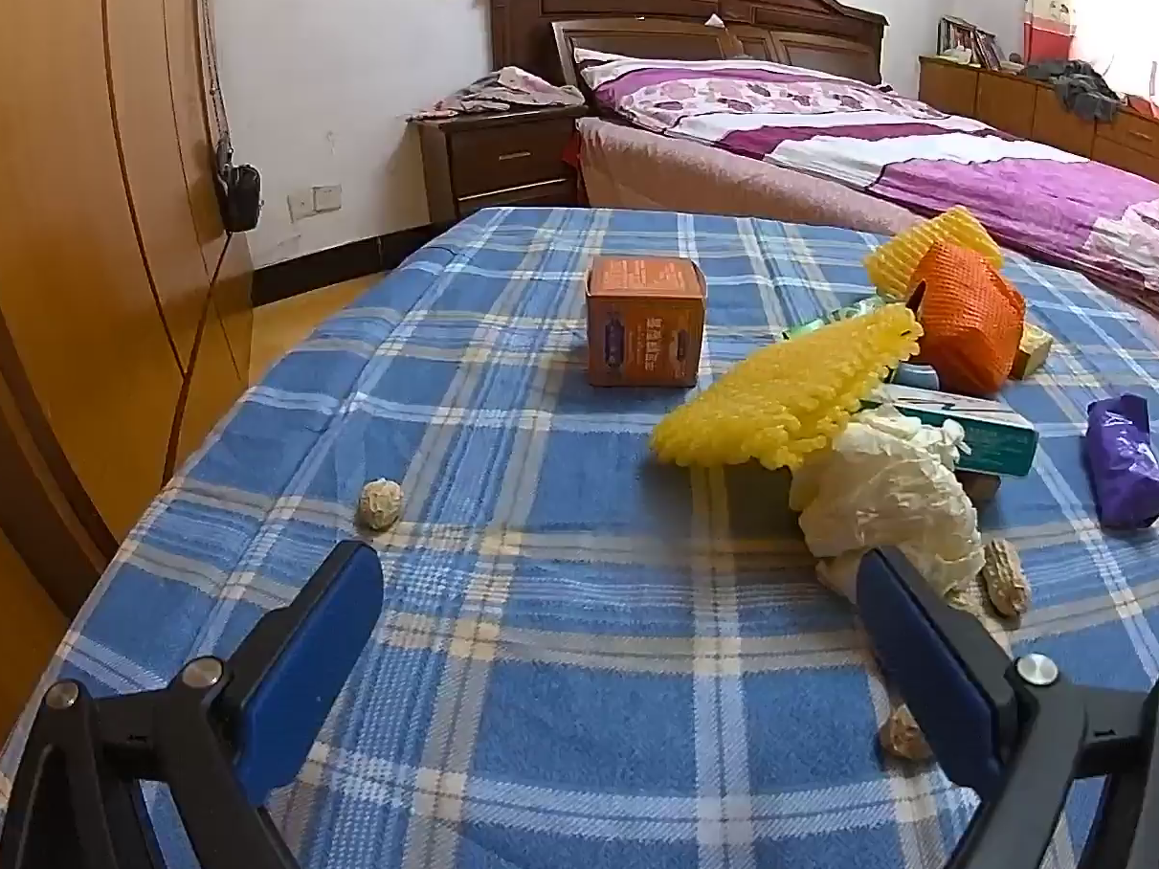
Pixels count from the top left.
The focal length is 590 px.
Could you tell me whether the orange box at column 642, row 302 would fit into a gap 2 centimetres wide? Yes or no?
no
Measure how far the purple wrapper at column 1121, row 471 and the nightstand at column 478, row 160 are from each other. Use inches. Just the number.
65
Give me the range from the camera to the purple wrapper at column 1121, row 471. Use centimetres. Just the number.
17
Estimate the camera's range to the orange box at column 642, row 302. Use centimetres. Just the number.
24
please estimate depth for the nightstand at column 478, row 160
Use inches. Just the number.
62
